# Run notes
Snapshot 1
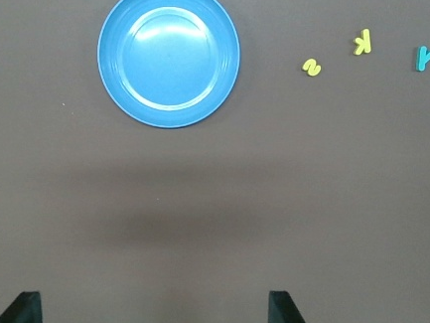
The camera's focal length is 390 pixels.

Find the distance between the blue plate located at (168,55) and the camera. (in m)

About 0.542 meters.

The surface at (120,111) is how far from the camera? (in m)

About 0.561 meters.

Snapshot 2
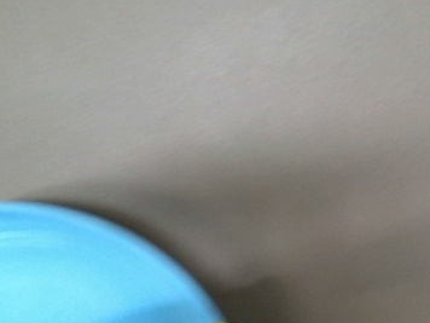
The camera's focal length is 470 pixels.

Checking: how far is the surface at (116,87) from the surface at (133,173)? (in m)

About 0.038 meters.

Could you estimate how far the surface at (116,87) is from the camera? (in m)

About 0.212 meters.

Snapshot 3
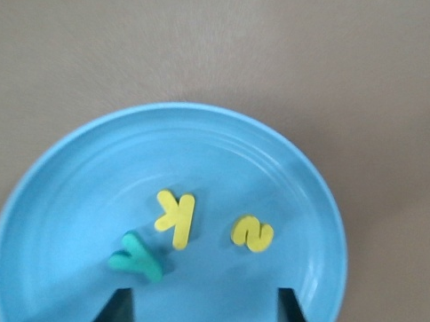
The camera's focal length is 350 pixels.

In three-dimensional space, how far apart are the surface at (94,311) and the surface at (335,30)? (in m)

About 0.227 meters.

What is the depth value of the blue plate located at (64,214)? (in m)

About 0.197 meters.

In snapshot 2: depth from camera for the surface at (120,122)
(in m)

About 0.213 meters.

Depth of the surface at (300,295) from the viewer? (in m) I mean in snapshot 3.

About 0.218 meters.

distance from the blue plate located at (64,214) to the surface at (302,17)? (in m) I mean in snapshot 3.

About 0.183 meters.

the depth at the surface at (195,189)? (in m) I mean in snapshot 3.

About 0.207 meters.

